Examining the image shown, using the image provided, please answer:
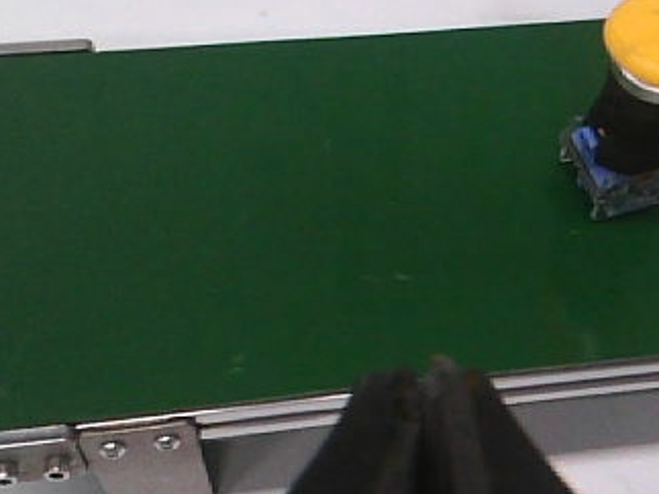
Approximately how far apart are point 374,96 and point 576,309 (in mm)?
111

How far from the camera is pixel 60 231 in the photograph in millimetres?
337

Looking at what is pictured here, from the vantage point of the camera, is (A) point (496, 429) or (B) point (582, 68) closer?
(A) point (496, 429)

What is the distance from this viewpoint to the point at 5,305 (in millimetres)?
322

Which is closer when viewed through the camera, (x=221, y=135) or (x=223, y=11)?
(x=221, y=135)

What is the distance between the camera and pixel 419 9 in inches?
19.30

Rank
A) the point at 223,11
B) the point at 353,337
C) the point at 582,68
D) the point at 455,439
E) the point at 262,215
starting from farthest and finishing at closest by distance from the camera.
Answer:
the point at 223,11
the point at 582,68
the point at 262,215
the point at 353,337
the point at 455,439

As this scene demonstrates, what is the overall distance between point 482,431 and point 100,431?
0.220m

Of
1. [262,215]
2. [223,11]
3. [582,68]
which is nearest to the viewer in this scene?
[262,215]

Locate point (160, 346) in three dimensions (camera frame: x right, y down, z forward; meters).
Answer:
(-0.051, 0.030, 0.314)

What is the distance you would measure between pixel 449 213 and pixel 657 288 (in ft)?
0.241

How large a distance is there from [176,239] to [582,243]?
0.135 metres

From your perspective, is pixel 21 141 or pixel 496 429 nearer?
pixel 496 429

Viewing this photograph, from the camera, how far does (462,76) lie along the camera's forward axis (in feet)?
1.226

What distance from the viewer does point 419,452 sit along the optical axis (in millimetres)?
105

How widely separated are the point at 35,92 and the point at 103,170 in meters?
0.045

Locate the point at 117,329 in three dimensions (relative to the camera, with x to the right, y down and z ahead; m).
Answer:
(-0.065, 0.025, 0.317)

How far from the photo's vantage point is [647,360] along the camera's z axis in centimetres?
30.8

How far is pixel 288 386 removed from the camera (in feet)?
1.001

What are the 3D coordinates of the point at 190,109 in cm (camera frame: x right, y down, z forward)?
(-5.0, -5.0, 36.6)

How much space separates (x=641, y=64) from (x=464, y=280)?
0.090 m

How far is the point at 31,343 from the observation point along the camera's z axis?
31.4 cm

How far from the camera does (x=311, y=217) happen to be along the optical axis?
339mm
